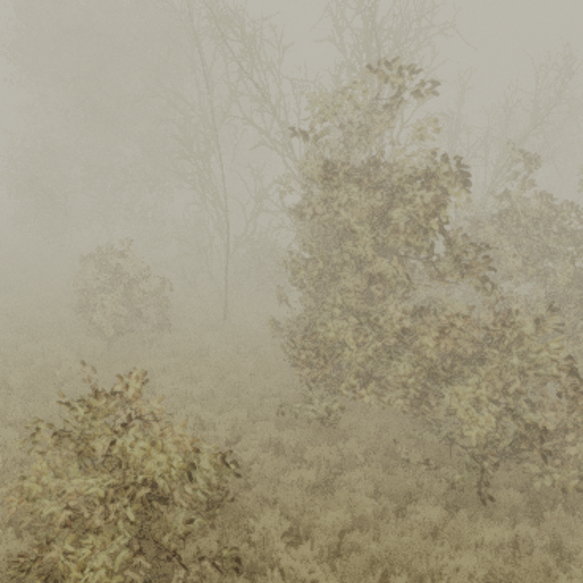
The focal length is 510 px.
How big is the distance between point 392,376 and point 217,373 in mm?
4571

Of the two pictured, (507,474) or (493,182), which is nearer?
(507,474)

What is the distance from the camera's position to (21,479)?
15.5ft

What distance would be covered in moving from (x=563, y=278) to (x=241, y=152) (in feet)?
110

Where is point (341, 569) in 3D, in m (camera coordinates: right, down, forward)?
(0.60, 3.53, 6.36)

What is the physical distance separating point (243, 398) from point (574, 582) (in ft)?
20.1

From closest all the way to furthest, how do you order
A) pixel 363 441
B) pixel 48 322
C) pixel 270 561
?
1. pixel 270 561
2. pixel 363 441
3. pixel 48 322

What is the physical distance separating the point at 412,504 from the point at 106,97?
21177 mm

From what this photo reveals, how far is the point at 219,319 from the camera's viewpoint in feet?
56.9

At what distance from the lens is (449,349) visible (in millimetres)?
8114

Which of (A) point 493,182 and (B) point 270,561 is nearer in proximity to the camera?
(B) point 270,561

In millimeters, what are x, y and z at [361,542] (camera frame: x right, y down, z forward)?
(933, 3451, 6940)

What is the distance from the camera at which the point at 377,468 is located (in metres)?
9.03

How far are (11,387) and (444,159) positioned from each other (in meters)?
9.75

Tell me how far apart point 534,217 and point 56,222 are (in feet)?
66.4

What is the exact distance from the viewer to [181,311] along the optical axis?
17.8 metres

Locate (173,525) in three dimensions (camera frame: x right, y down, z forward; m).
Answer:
(-1.19, 2.33, 4.83)

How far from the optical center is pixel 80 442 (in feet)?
19.3

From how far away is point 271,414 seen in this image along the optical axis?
10418 mm

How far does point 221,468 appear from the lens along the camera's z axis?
19.2ft

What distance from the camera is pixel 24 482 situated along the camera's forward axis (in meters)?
4.71

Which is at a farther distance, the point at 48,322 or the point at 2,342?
the point at 48,322

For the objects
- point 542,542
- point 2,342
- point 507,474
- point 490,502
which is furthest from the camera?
point 2,342
